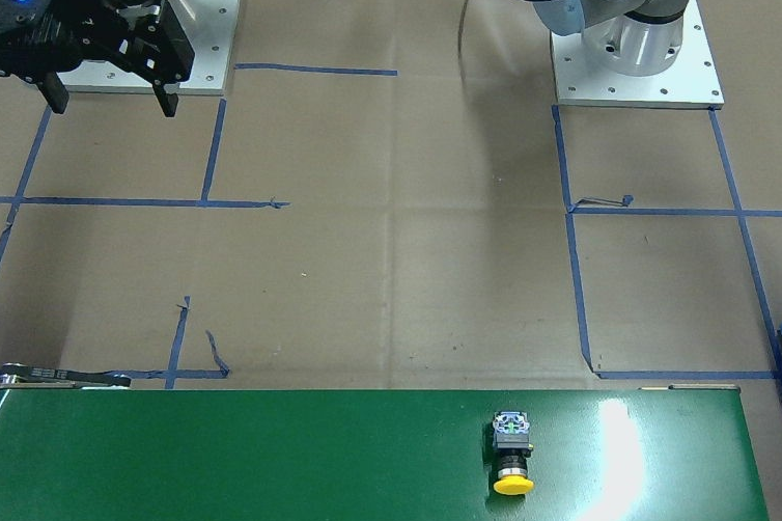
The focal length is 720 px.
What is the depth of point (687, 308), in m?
0.917
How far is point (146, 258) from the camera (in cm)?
91.4
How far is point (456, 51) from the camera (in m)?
1.121
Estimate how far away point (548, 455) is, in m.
0.747
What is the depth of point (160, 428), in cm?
74.1
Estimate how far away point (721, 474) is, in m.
0.744
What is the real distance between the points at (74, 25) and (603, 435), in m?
0.606
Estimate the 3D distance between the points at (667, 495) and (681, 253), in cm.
34.8
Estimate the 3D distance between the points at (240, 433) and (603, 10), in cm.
66.5
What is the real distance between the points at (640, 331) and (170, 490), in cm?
56.6
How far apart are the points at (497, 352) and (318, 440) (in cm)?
24.4
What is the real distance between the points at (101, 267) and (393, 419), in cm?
43.6
